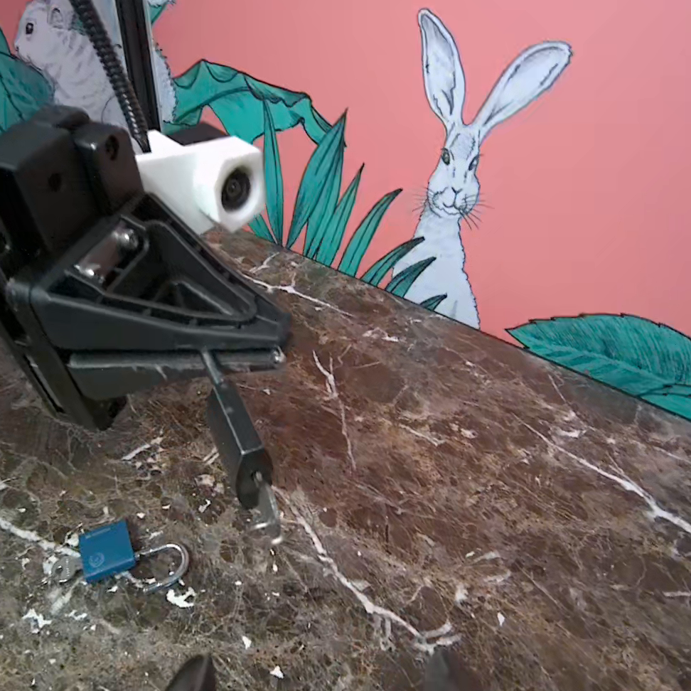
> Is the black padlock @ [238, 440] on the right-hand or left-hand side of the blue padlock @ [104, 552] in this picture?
right
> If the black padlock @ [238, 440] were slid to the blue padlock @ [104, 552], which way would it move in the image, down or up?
down
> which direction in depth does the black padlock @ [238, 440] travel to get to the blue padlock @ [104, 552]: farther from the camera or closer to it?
farther
